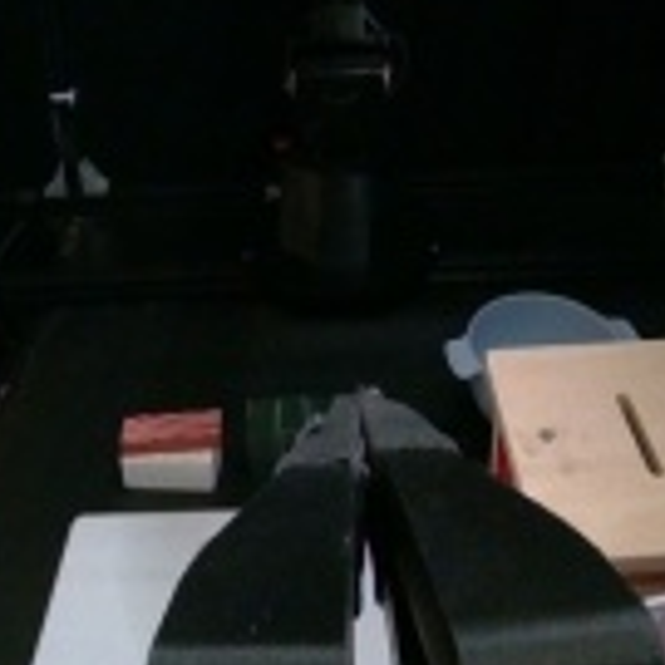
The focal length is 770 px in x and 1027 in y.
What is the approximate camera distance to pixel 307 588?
0.082 metres

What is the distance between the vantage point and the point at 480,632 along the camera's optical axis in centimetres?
7.6

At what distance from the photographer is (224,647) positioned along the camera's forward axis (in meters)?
0.074

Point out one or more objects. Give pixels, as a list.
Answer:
- red toy (174,440)

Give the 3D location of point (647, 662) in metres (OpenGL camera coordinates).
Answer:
(0.030, -0.023, -0.073)

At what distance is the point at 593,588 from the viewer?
0.266 feet

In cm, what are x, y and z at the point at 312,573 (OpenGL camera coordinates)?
(-0.2, -2.0, -8.5)

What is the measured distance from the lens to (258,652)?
74 mm

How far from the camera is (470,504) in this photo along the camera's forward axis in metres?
0.097

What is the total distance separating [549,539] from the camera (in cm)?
9.0

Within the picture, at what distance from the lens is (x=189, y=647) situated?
7.4cm
